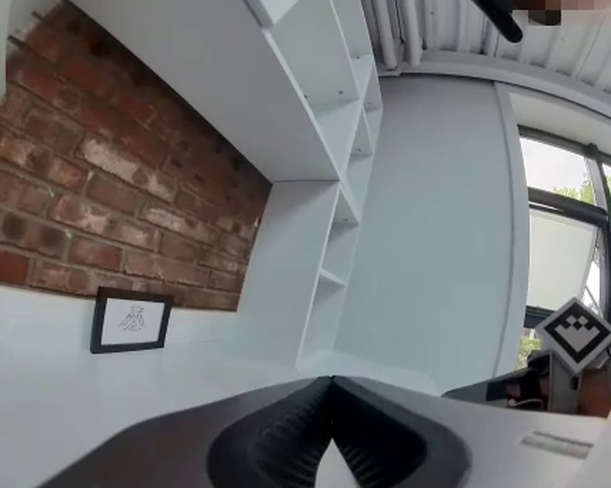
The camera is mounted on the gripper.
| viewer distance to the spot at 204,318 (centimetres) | 51.0 |
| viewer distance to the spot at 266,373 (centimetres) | 41.2 |
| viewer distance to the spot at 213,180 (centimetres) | 59.0 |
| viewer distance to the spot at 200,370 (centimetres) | 34.9 |
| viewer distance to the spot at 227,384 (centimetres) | 32.5 |
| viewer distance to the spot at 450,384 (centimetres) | 73.5 |
